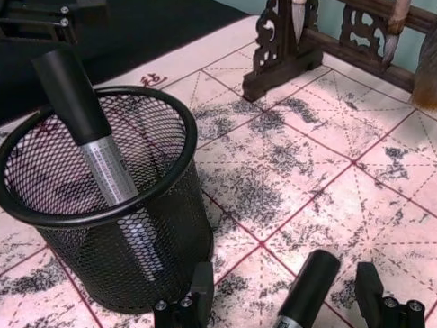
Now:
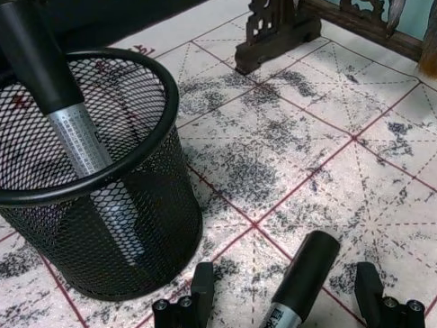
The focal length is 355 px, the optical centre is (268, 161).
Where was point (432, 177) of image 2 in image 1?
[427, 199]
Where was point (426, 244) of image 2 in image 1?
[420, 262]
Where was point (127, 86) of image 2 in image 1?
[148, 118]
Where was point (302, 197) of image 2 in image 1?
[305, 218]
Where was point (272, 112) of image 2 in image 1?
[277, 137]
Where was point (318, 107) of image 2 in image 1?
[320, 133]
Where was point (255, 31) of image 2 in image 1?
[262, 62]
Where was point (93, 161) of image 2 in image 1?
[119, 187]
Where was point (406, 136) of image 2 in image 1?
[402, 160]
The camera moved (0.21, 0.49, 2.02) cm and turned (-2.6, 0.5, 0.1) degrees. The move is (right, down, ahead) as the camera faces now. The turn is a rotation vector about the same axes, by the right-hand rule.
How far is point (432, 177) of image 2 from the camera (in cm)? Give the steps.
Match in image 1: (427, 199)
Lens distortion: small
With the camera's turn undone = (427, 199) rotated by (2.6, -0.5, -0.1) degrees = (423, 182)
Disparity in x = 423 - 432 = -9 px, too small to triangulate
Depth: about 24.0 cm
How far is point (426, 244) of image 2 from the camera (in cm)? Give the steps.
Match in image 1: (420, 262)
Lens distortion: small
With the camera's turn undone = (420, 262) rotated by (2.6, -0.5, -0.1) degrees = (415, 244)
Disparity in x = 415 - 426 = -11 px
Pixels from centre = 415 - 268 = 147 px
Depth = (focal length * move right - pixels from centre * move ahead) / disparity = (355 * 0.21 - 147 * 2.02) / (-11) = (74.55 - 296.94) / (-11) = -222.39 / (-11) = 20.2 cm
